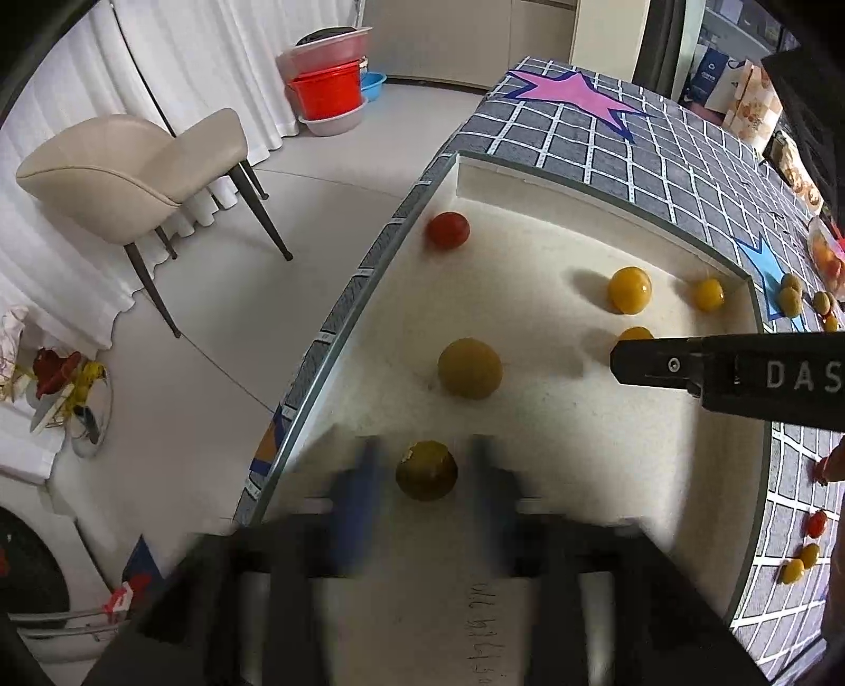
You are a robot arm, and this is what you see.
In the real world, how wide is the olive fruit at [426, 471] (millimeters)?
22 mm
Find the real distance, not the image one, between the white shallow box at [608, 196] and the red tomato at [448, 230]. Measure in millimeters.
96 mm
